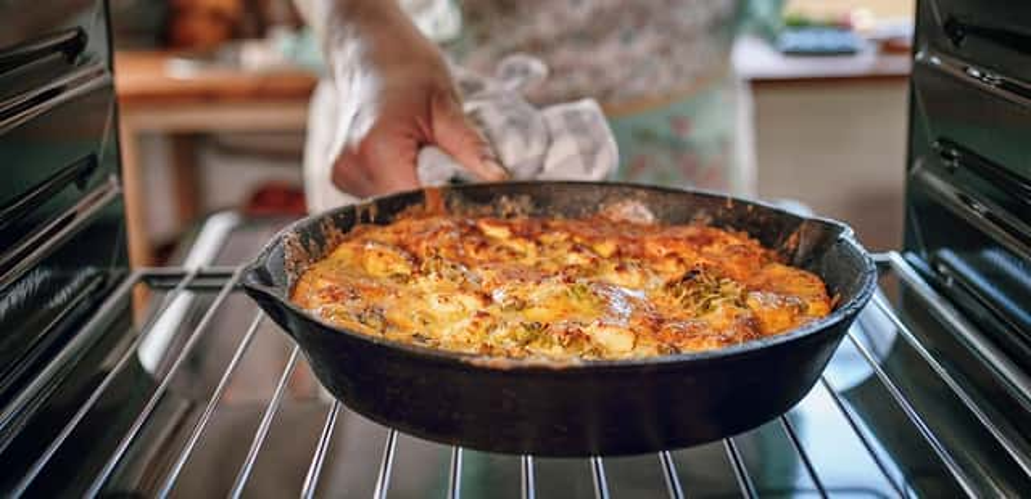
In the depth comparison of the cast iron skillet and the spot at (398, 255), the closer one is the cast iron skillet.
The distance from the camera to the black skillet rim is 0.695 meters.
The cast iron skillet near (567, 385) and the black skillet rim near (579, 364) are 0.014 meters apart.
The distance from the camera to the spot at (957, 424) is 0.811 meters.
